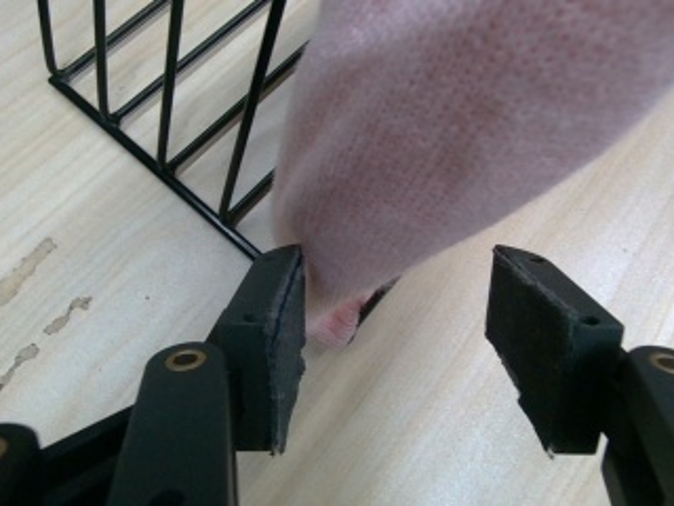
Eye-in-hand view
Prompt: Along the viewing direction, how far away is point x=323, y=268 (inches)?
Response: 3.5

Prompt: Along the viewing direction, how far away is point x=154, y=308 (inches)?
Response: 6.8

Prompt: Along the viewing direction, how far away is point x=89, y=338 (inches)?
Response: 6.7

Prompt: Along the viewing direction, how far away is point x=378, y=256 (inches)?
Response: 3.6

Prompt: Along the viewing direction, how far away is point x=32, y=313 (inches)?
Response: 6.7

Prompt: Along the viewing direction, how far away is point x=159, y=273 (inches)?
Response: 7.0

